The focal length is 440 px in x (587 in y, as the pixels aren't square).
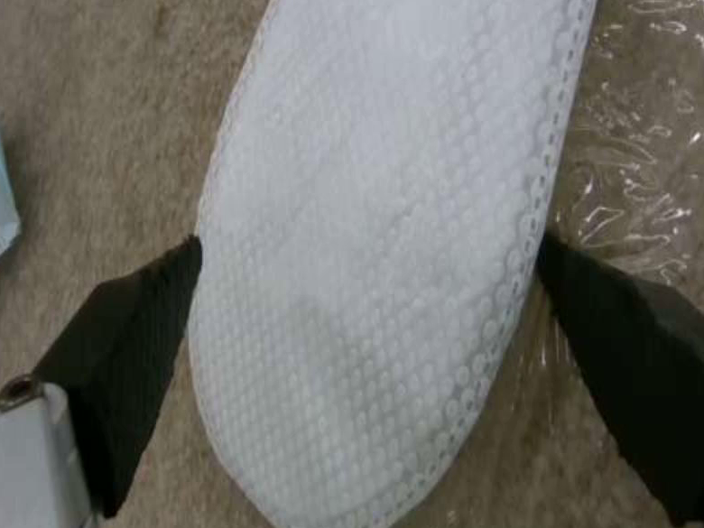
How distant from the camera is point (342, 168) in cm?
13.2

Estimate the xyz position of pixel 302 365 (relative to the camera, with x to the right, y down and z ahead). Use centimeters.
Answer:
(-1.5, 2.2, 12.9)

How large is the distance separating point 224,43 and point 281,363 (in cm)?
9.7

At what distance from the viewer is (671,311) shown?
0.287ft

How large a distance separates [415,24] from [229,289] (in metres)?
0.085

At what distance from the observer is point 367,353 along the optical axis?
121 millimetres

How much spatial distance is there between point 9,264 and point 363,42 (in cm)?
20.4

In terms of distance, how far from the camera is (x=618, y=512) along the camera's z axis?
0.100 m

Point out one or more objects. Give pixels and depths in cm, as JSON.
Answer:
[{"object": "slipper", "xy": [402, 205], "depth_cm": 12.2}]

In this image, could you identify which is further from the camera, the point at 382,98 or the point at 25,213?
the point at 25,213

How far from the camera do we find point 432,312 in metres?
0.114

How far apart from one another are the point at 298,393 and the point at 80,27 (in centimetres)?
18.7

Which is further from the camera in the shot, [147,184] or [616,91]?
[147,184]

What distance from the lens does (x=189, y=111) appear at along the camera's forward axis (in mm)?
171

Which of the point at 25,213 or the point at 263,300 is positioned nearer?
the point at 263,300

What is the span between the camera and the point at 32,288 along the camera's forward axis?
0.205 meters

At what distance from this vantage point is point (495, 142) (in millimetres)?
115

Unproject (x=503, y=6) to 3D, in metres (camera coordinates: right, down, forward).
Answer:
(0.041, -0.052, 0.119)
